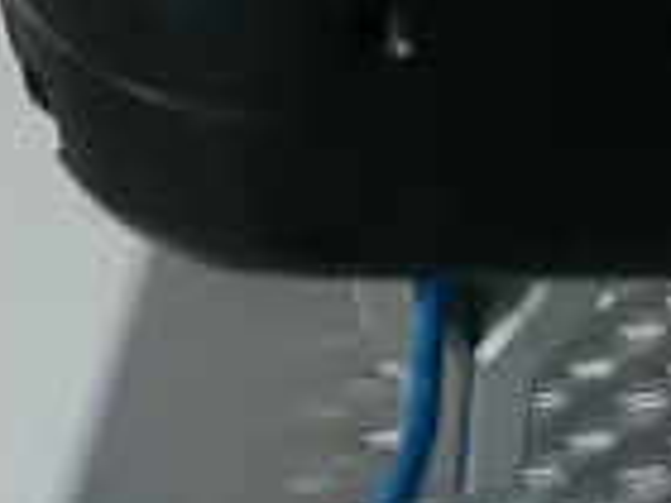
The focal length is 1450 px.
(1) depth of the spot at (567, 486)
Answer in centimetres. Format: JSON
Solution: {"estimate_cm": 27.7}
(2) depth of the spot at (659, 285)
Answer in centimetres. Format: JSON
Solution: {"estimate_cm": 31.6}
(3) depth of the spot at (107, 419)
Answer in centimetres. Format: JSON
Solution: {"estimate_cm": 30.4}
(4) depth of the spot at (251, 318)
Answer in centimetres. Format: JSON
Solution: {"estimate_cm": 32.2}
